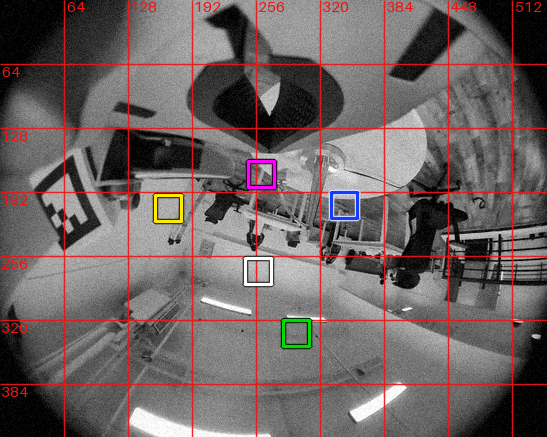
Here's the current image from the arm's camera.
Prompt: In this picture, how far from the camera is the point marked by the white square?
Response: 4.12 m.

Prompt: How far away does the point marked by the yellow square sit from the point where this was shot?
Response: 2.45 m.

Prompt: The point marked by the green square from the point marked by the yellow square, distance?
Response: 4.59 m.

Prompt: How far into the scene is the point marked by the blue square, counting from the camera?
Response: 2.34 m.

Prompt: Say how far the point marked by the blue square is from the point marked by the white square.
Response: 3.29 m.

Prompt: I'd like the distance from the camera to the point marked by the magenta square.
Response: 1.94 m.

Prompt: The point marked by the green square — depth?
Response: 2.88 m.

